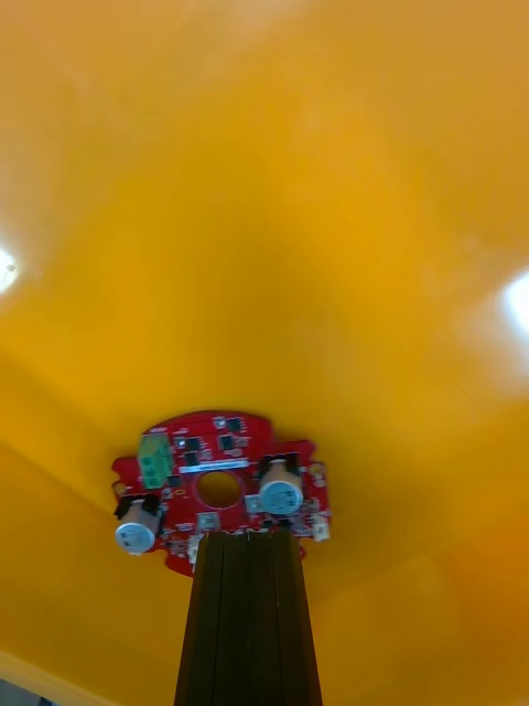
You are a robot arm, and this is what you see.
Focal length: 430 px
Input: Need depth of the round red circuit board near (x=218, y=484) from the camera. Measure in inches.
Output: Around 7.3in
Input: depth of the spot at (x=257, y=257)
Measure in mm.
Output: Around 140mm
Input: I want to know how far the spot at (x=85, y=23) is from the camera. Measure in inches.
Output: Around 4.3in
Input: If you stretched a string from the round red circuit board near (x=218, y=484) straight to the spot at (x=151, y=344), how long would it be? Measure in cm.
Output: Around 7.0cm
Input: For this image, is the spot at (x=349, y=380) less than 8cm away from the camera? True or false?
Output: False
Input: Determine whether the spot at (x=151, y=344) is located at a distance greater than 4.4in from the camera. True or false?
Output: True
